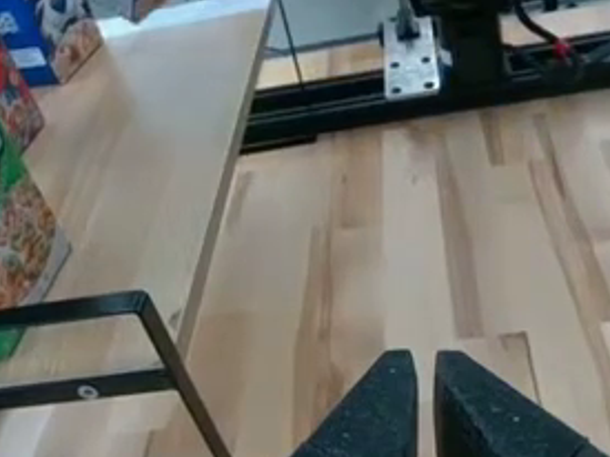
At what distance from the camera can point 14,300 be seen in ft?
0.98

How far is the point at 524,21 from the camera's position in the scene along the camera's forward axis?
648 millimetres

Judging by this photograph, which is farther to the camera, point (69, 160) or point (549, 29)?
point (549, 29)

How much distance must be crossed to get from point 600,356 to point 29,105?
372mm

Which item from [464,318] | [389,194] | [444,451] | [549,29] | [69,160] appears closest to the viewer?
[444,451]

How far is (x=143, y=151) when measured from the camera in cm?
40.9

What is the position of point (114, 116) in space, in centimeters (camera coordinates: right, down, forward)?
(-11.6, -6.8, 45.3)

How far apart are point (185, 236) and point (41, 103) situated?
8.72 inches

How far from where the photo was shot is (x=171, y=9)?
0.59 meters

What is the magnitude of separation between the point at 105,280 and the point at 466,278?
252mm

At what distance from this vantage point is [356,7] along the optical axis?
3.12m

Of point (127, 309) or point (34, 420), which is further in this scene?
point (34, 420)

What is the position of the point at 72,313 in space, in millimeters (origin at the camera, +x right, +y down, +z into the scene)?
(-81, 30, 256)

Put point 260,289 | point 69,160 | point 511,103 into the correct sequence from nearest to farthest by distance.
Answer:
point 69,160
point 260,289
point 511,103

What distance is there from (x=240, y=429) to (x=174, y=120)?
185mm

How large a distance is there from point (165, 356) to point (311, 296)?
24.6 cm

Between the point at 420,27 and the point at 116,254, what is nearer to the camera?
the point at 116,254

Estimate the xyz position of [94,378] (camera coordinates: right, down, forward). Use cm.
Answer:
(-7.9, 5.6, 27.4)

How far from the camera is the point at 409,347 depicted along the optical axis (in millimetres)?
442

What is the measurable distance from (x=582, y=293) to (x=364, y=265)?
5.96 inches

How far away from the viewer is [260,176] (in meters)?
0.64

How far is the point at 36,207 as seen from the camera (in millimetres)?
322

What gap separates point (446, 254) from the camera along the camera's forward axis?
1.647 ft
